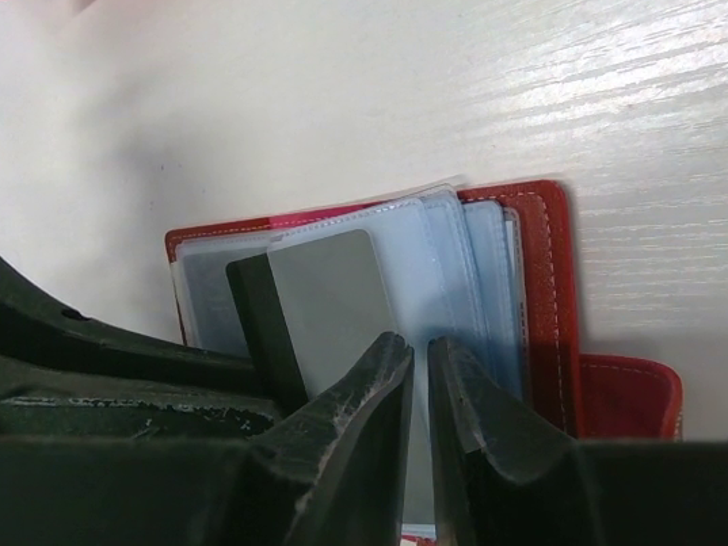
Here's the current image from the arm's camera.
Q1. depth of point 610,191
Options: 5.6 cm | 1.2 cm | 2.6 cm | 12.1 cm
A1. 12.1 cm

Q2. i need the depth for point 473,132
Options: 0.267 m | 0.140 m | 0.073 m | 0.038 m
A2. 0.140 m

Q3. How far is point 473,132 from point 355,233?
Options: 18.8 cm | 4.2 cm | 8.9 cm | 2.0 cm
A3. 4.2 cm

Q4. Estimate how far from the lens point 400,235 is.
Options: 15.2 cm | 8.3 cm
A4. 15.2 cm

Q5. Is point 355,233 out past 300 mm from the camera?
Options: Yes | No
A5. No

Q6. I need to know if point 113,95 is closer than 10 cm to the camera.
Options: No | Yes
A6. No

